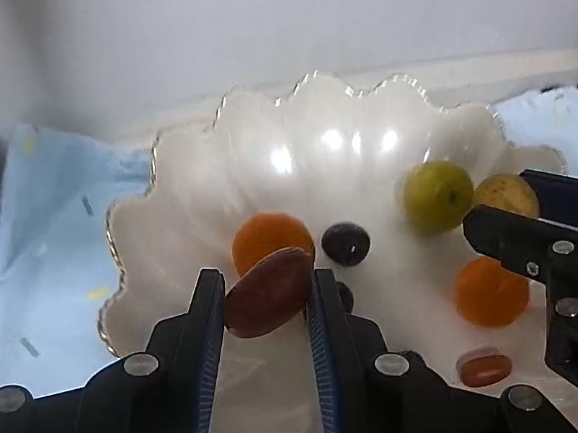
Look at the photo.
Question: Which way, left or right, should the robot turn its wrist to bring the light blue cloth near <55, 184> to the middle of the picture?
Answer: left

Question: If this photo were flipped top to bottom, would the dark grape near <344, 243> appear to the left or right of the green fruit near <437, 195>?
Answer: left

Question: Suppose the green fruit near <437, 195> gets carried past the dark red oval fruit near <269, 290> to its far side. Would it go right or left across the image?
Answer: left

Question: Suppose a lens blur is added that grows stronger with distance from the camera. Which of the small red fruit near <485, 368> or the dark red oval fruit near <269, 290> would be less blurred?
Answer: the dark red oval fruit

